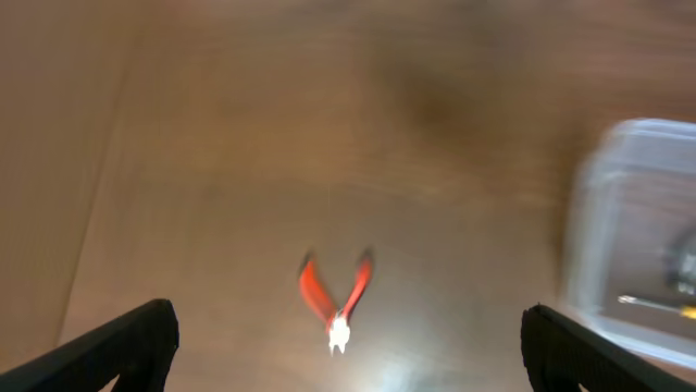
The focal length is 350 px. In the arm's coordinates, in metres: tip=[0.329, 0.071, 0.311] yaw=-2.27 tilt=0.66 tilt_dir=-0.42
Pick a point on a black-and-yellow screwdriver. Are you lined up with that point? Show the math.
Black-and-yellow screwdriver: at (666, 308)
Going straight down, the gripper lands at: (407, 273)
Gap right in the image ≈ 0.254 m
Gap up in the image ≈ -0.029 m
Image right, in the arm's axes = (cos(yaw), sin(yaw)) = (cos(-2.27), sin(-2.27)) = (-0.644, -0.765)
Image up, in the arm's axes = (-sin(yaw), cos(yaw)) = (0.765, -0.644)
Move = gap right × image right + gap up × image up = 0.254 × (-0.644, -0.765) + (-0.029) × (0.765, -0.644) = (-0.186, -0.176) m
Goal = tip + move = (0.329, 0.071) + (-0.186, -0.176) = (0.143, -0.105) m
Length of the move = √((-0.186)² + (-0.176)²) = 0.256 m
Lined up (within 0.02 m)? 0.256 ≥ 0.02, so no
